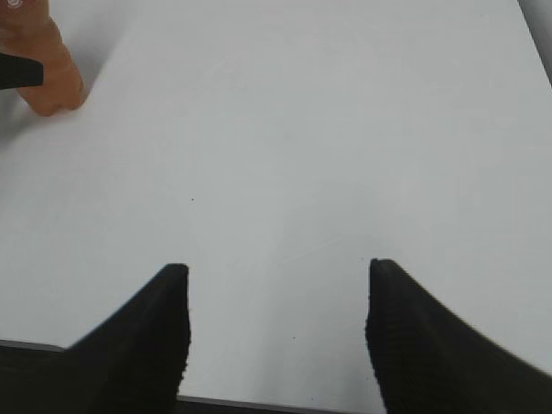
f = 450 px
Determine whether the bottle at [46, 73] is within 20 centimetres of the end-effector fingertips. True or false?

False.

